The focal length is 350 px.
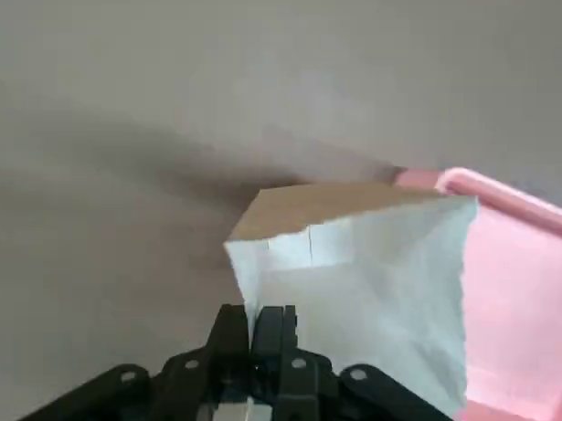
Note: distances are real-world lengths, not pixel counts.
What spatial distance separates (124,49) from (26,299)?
27.6cm

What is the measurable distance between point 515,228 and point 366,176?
6.78 inches

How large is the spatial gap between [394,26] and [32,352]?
50.2 centimetres

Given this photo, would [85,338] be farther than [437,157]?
Yes

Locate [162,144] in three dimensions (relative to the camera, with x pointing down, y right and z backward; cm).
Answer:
(-6.3, -11.4, -34.0)

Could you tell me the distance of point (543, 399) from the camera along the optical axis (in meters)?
0.422

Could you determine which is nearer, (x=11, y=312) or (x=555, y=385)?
(x=11, y=312)

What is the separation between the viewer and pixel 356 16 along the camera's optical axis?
322 millimetres

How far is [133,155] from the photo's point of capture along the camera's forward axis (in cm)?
34.1

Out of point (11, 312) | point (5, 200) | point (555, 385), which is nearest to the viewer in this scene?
point (5, 200)

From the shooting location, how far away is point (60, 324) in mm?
377

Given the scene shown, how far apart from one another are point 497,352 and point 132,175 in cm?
44.7

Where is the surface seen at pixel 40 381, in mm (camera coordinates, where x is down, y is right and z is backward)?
(192, -270, -391)

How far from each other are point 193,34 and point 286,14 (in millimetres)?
86

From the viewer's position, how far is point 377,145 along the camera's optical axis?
0.349 meters

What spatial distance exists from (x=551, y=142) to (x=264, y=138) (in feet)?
0.949

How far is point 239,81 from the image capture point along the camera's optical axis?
1.085 feet

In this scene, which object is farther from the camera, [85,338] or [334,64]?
[85,338]

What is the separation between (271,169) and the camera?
0.350 m

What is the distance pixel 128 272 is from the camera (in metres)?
0.367

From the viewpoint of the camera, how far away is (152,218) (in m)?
0.355

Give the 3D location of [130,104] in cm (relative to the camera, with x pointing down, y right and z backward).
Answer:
(-10.0, -14.2, -33.1)

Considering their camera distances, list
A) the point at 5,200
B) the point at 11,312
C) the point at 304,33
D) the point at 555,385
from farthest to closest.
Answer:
the point at 555,385 > the point at 11,312 > the point at 5,200 > the point at 304,33
